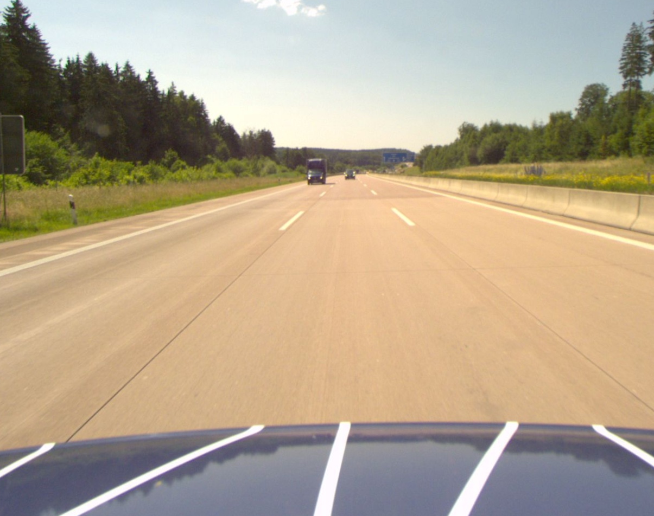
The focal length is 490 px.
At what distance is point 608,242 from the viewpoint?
1017 cm

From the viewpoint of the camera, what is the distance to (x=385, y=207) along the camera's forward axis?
69.1 ft

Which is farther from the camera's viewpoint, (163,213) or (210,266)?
(163,213)

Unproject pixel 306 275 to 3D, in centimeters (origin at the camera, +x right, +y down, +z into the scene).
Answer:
(-31, 24, 805)

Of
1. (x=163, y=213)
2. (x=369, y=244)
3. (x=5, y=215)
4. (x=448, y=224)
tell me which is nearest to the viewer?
(x=369, y=244)

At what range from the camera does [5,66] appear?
62.7 meters

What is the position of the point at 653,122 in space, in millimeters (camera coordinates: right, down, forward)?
(41451, -17076, 58938)

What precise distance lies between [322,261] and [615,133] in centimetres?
8059

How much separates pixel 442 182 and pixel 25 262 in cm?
2841

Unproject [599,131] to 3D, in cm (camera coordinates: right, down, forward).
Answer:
(4332, -1989, 7426)

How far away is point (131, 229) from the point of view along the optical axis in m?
15.5

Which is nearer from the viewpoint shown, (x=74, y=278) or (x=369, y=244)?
(x=74, y=278)

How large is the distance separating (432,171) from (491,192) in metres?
19.3

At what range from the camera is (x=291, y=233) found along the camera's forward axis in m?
13.2

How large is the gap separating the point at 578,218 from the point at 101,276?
1178cm

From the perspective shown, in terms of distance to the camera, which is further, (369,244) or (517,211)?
(517,211)

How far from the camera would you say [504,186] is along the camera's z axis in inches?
798

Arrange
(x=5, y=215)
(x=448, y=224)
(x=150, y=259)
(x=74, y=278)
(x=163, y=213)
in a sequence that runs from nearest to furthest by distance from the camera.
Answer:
1. (x=74, y=278)
2. (x=150, y=259)
3. (x=448, y=224)
4. (x=5, y=215)
5. (x=163, y=213)

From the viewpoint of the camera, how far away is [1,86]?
208 ft

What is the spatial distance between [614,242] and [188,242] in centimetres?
968

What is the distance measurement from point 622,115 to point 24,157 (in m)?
84.4

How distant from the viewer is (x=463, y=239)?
1113cm

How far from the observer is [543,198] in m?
16.1
